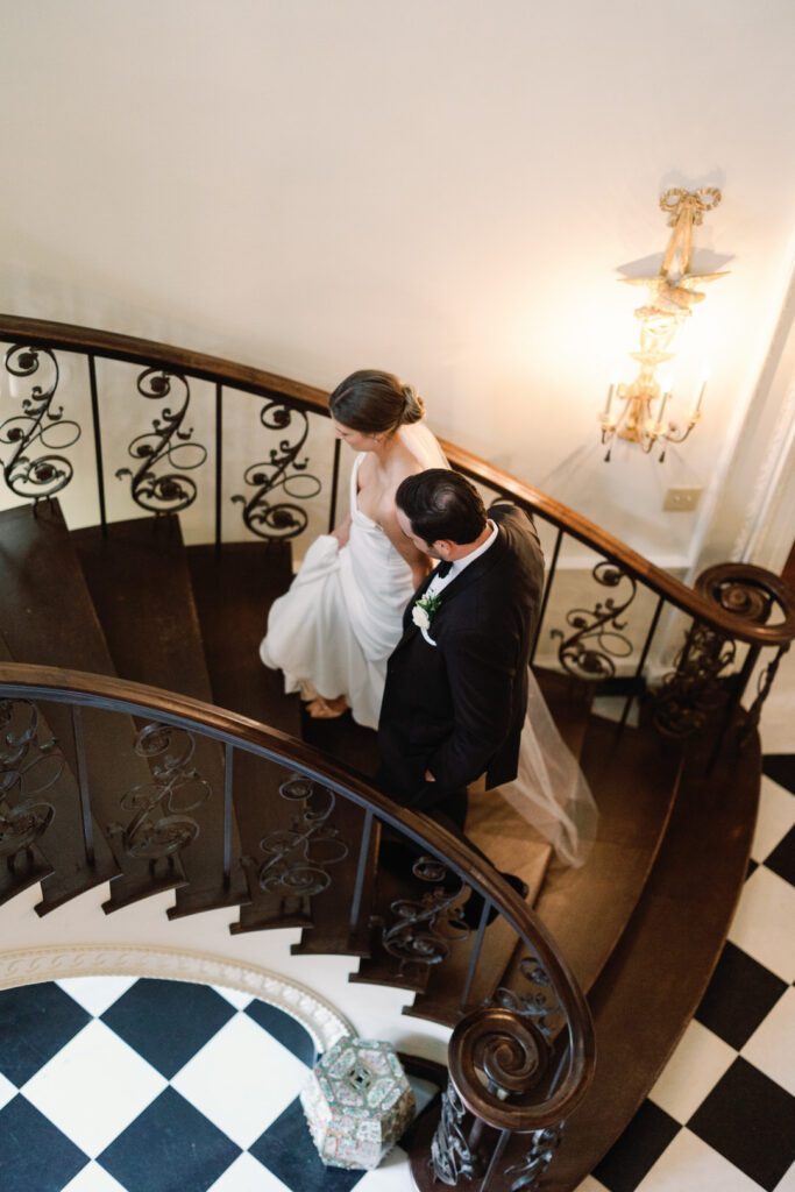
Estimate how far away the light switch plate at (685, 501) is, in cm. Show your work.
Opposite edges: (663, 500), (700, 500)
Physical size ≈ 16.4 cm
Size in pixels = 700 - 663 = 37 px
Focal length ≈ 1060 px
Distance = focal length × physical size / size in pixels = 1060 × 16.4 / 37 = 469.8 cm
